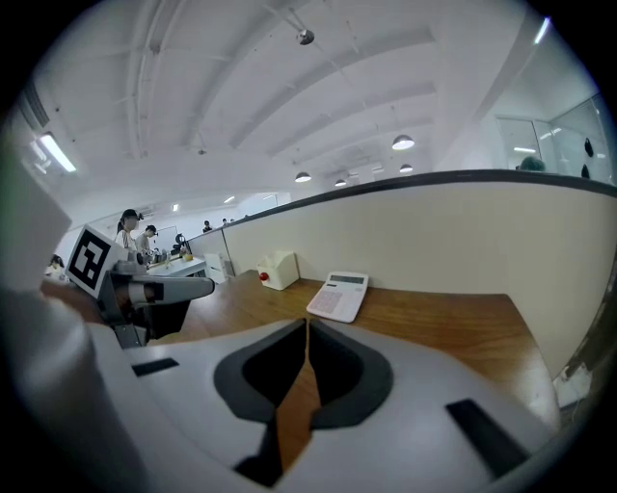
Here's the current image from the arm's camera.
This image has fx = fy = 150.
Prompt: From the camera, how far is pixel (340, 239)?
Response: ~40 centimeters.

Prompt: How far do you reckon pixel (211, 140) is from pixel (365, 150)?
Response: ~455 centimeters.

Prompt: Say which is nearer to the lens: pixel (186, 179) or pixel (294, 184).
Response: Pixel (186, 179).

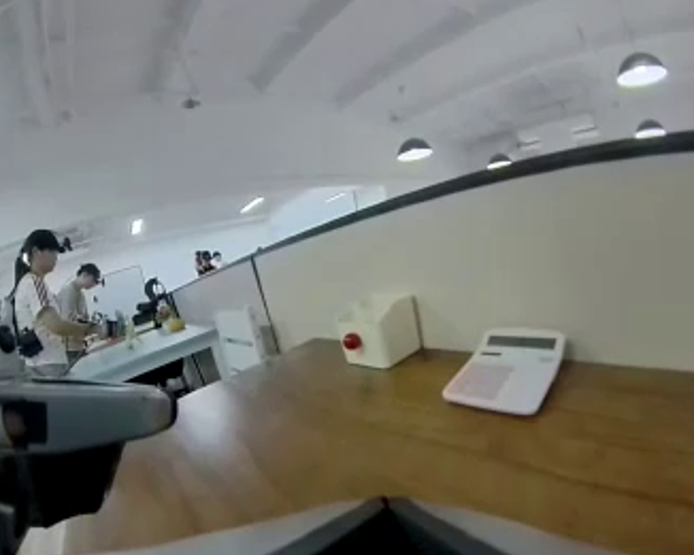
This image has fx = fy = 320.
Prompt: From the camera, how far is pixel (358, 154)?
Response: ~500 centimeters.

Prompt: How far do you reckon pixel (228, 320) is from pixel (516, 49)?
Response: ~457 centimeters.

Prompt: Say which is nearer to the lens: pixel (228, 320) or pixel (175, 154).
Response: Pixel (228, 320).

